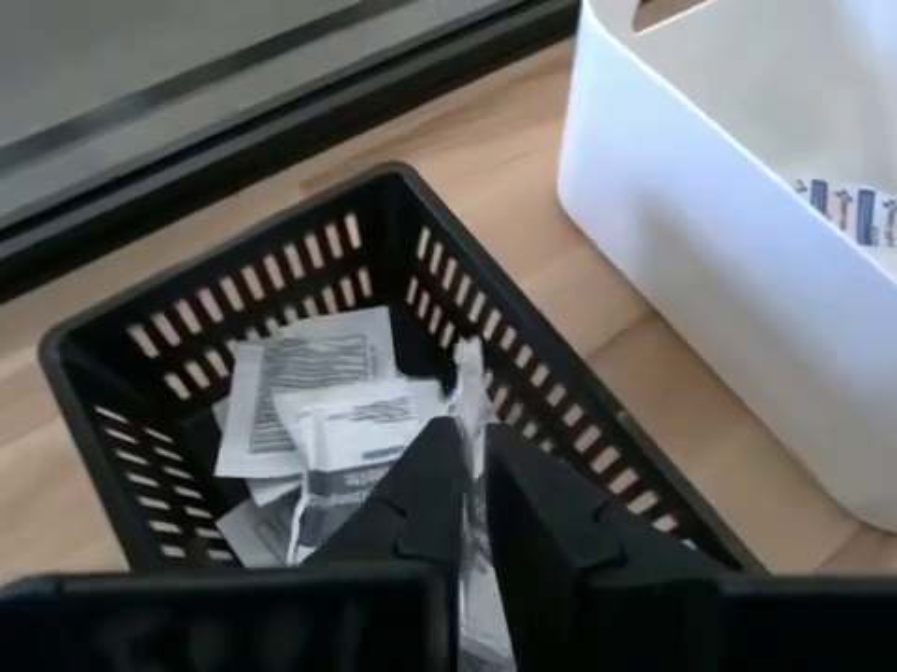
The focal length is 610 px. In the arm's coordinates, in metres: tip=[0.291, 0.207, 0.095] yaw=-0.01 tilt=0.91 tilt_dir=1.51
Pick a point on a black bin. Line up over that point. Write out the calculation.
Black bin: at (197, 308)
Going straight down, the gripper lands at: (441, 555)
Gap right in the image ≈ -0.072 m
Gap up in the image ≈ 0.056 m
Image right, in the arm's axes = (cos(yaw), sin(yaw)) = (cos(-0.01), sin(-0.01)) = (1.000, -0.010)
Image up, in the arm's axes = (-sin(yaw), cos(yaw)) = (0.010, 1.000)
Move = gap right × image right + gap up × image up = -0.072 × (1.000, -0.010) + 0.056 × (0.010, 1.000) = (-0.071, 0.057) m
Target = tip + move = (0.291, 0.207) + (-0.071, 0.057) = (0.220, 0.264) m
Distance to move = √((-0.071)² + 0.057²) = 0.091 m
Lined up to begin with (within 0.02 m)? 0.091 ≥ 0.02, so no
